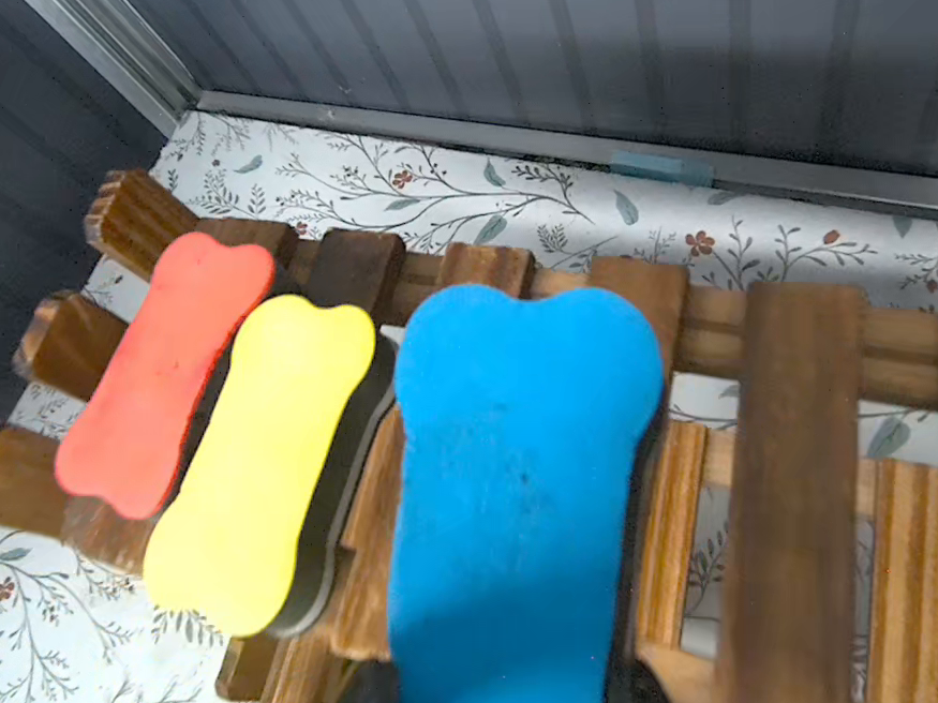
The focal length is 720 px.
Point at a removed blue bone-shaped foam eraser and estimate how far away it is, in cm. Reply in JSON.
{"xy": [530, 386], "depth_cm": 10.3}
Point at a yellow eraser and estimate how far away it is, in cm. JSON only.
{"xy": [222, 551], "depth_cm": 15.9}
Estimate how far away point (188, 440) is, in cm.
17.7
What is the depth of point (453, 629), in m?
0.09
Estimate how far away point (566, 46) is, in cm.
48.5
